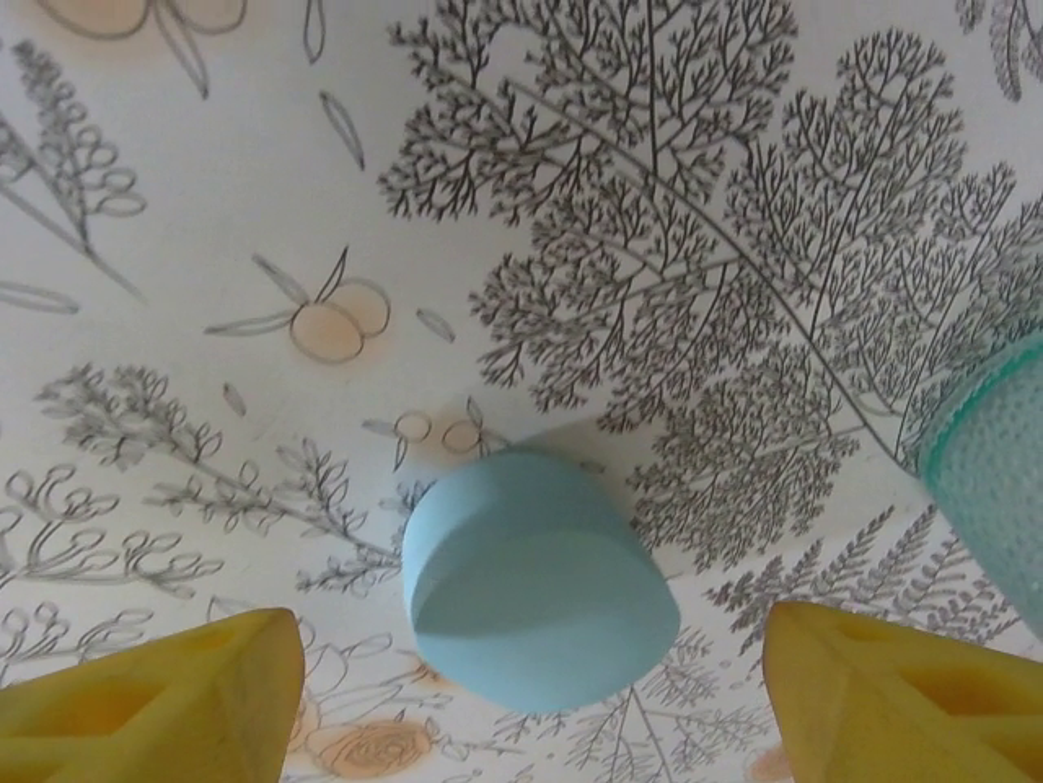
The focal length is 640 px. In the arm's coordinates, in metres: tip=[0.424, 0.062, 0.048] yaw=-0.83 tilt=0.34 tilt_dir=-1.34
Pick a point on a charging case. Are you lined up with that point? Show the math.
Charging case: pixel (538, 579)
Going straight down, the gripper lands at: (516, 587)
Gap right in the image ≈ 0.004 m
Gap up in the image ≈ 0.000 m
Image right, in the arm's axes = (cos(yaw), sin(yaw)) = (cos(-0.83), sin(-0.83)) = (0.675, -0.738)
Image up, in the arm's axes = (-sin(yaw), cos(yaw)) = (0.738, 0.675)
Move = gap right × image right + gap up × image up = 0.004 × (0.675, -0.738) + 0.000 × (0.738, 0.675) = (0.003, -0.003) m
Target = tip + move = (0.424, 0.062) + (0.003, -0.003) = (0.427, 0.059) m
Length of the move = √(0.003² + (-0.003)²) = 0.004 m
Lined up (within 0.02 m)? 0.004 < 0.02, so yes
